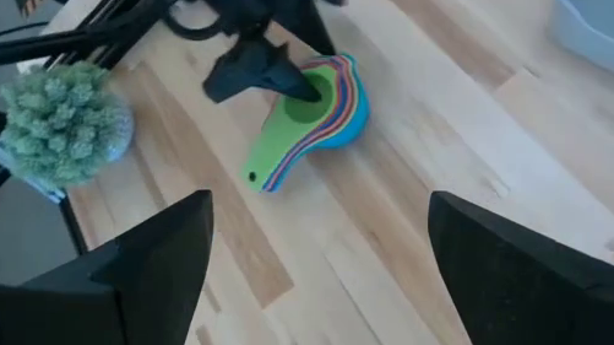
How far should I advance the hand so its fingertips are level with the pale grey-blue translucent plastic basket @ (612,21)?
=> I'd say 25.6 centimeters.
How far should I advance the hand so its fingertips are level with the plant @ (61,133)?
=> I'd say 32.7 centimeters.
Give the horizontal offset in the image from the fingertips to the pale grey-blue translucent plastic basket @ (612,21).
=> Maybe 26.9 centimeters right.
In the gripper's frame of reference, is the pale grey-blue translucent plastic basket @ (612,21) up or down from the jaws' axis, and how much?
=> Go 3.4 centimeters up.
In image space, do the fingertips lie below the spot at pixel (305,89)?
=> Yes.
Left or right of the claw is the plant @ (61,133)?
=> Easy: left.
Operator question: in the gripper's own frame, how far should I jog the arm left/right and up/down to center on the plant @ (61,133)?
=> The gripper should go 26.5 centimeters left and 9.3 centimeters down.
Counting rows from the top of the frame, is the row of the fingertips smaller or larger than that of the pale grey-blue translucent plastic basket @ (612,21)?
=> The row number is larger for the fingertips.
